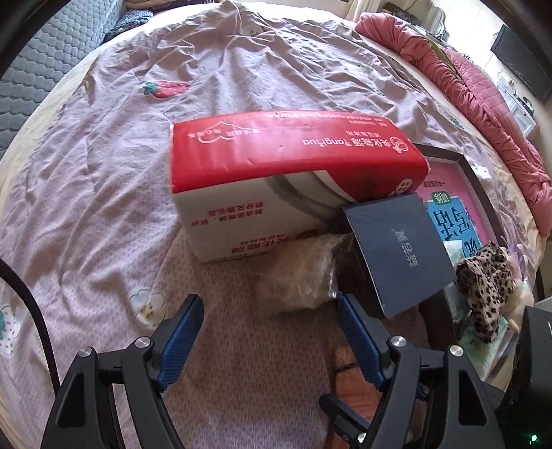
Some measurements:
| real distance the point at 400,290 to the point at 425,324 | 100mm. |
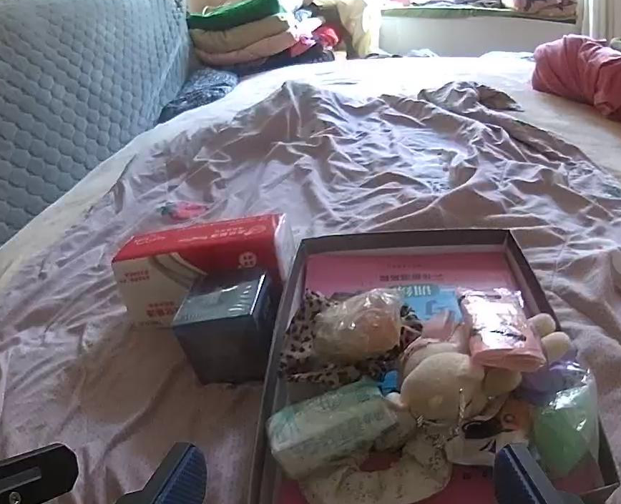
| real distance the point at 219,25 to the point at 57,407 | 1935mm. |
